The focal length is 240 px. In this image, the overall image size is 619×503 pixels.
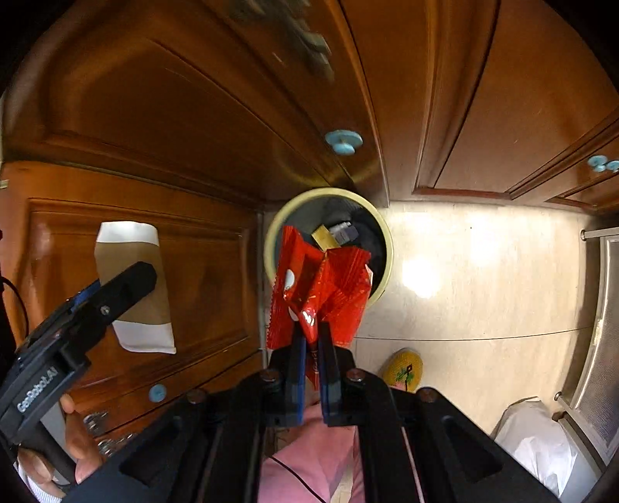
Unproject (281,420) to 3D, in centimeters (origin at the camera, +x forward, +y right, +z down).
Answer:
(6.5, -0.9, 5.1)

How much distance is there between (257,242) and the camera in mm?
678

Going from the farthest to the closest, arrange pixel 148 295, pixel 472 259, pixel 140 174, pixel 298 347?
1. pixel 472 259
2. pixel 140 174
3. pixel 148 295
4. pixel 298 347

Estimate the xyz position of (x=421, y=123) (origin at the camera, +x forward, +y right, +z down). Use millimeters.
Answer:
(187, 112, -142)

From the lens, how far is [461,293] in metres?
0.54

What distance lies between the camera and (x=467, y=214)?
51.6 cm

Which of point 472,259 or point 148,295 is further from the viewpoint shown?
point 472,259

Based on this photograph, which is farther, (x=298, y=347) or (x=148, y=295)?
(x=148, y=295)

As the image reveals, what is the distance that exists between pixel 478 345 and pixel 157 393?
78.7 cm

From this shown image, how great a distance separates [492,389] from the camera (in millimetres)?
505

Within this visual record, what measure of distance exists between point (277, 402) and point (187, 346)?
0.43 meters

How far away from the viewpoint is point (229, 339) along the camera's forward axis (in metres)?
0.55

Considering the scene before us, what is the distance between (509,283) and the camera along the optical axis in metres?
0.48

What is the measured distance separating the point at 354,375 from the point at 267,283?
2.142 feet

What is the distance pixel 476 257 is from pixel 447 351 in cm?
27.0

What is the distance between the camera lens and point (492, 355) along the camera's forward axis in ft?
1.66

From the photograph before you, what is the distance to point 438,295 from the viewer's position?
561 mm

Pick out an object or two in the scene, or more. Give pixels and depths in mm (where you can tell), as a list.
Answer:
- white bag (538, 442)
- crumpled red snack wrapper (316, 281): 119 mm
- yellow slipper (402, 369): 550 mm
